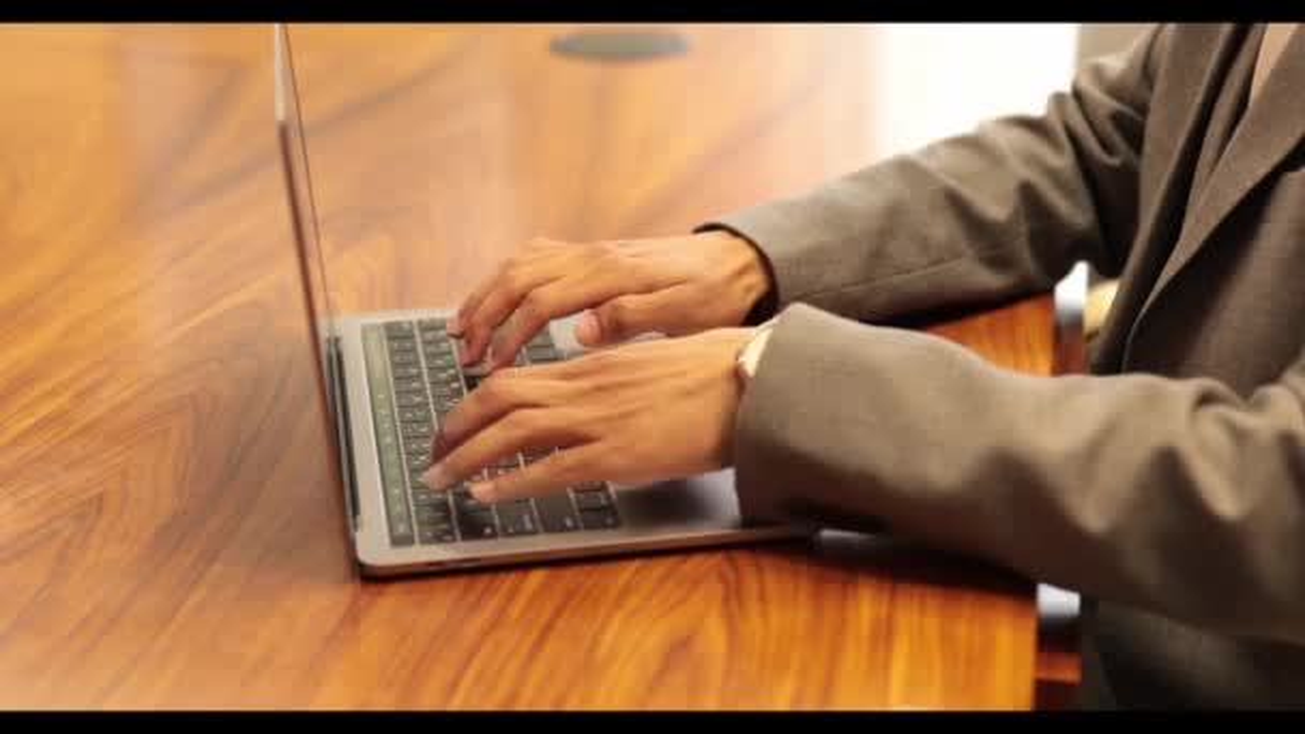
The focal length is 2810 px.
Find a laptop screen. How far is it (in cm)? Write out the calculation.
Pixel: (303, 196)
Edge pixels: (277, 24), (325, 368)
Span in the image = √((325 - 277)² + (368 - 24)²) = 347 px
Real span ≈ 20.1 cm
Distance from the camera = focal length × real span / span in the image = 2810 × 20.1 / 347 = 162.8 cm
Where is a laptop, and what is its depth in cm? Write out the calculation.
Pixel: (411, 406)
Edge pixels: (277, 131), (634, 552)
Span in the image = √((634 - 277)² + (552 - 131)²) = 552 px
Real span ≈ 31.8 cm
Distance from the camera = focal length × real span / span in the image = 2810 × 31.8 / 552 = 161.9 cm
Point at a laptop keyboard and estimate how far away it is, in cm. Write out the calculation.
Pixel: (411, 430)
Edge pixels: (363, 327), (531, 535)
Span in the image = √((531 - 363)² + (535 - 327)²) = 267 px
Real span ≈ 16.0 cm
Distance from the camera = focal length × real span / span in the image = 2810 × 16.0 / 267 = 168.4 cm
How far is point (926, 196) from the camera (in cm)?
190.9
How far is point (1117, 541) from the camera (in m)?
1.502
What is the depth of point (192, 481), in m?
1.695
